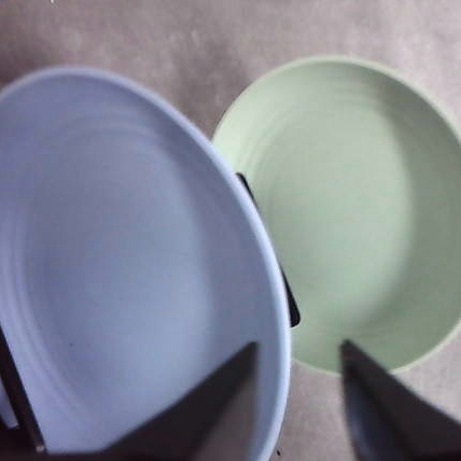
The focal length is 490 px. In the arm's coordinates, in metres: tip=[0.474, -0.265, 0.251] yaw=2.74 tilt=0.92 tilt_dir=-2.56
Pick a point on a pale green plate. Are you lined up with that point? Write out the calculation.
Pale green plate: at (369, 187)
Going straight down, the gripper lands at: (134, 408)
Error right in the picture ≈ 0.116 m
Error up in the picture ≈ 0.131 m
Picture right, in the arm's axes = (cos(yaw), sin(yaw)) = (cos(2.74), sin(2.74)) = (-0.920, 0.391)
Picture up, in the arm's axes = (-sin(yaw), cos(yaw)) = (-0.391, -0.920)
Move = error right * picture right + error up * picture up = 0.116 * (-0.920, 0.391) + 0.131 * (-0.391, -0.920) = (-0.158, -0.075) m
Goal = tip + move = (0.474, -0.265) + (-0.158, -0.075) = (0.316, -0.340) m
Distance to move = sqrt((-0.158)^2 + (-0.075)^2) = 0.175 m
Lined up (within 0.02 m)? 0.175 >= 0.02, so no
